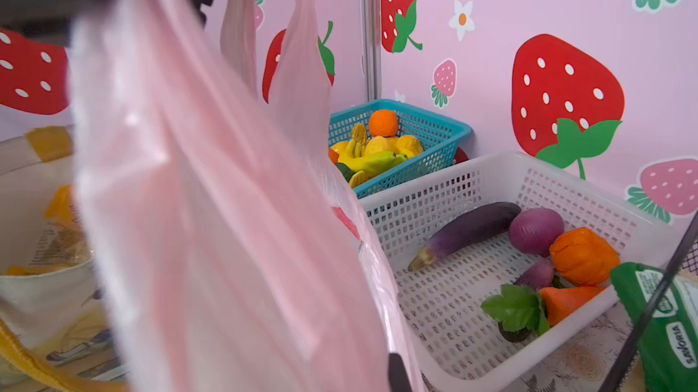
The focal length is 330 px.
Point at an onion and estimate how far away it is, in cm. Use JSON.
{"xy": [536, 227], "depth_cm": 45.9}
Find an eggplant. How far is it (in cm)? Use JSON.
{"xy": [486, 221], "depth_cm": 50.5}
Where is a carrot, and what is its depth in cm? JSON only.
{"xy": [562, 299], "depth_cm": 35.5}
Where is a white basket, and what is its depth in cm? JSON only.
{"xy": [470, 363], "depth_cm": 36.6}
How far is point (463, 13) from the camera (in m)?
0.590
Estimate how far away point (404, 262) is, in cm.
48.7
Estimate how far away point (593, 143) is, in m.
0.458
